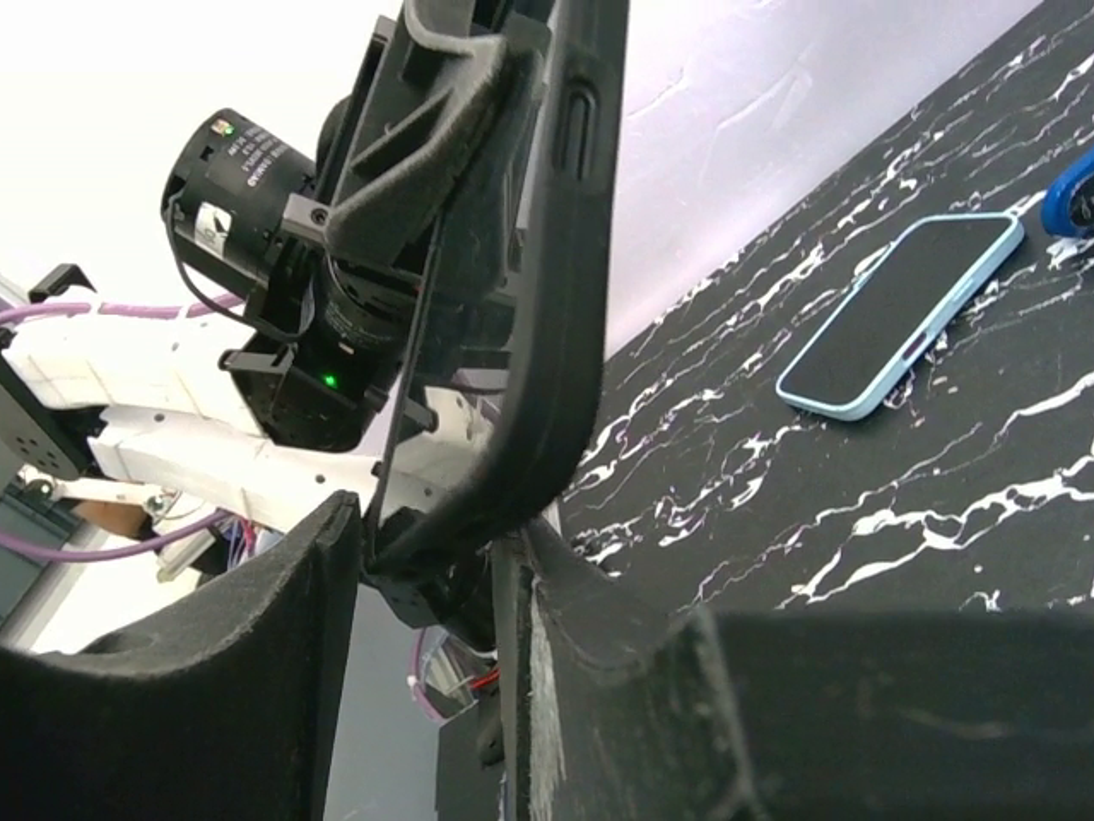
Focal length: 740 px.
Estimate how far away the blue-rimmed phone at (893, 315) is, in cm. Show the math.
True size ~ 15.7 cm
Endpoints: (810, 411), (984, 213)
Apparent size = sqrt((984 - 810)**2 + (411 - 213)**2) = 264 px
Distance = focal length * true size / apparent size = 740 * 15.7 / 264 = 44.0 cm
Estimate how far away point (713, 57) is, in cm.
61.0
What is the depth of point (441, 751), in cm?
51.0
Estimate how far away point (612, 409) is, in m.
0.646
